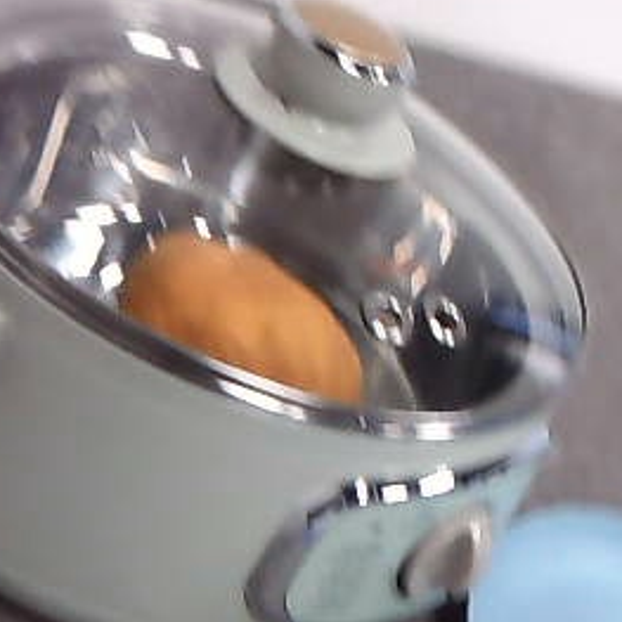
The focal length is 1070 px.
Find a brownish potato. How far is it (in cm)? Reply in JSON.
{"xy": [223, 301], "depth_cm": 36.2}
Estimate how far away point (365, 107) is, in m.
0.335
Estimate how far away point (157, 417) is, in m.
0.286
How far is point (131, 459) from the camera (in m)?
0.295
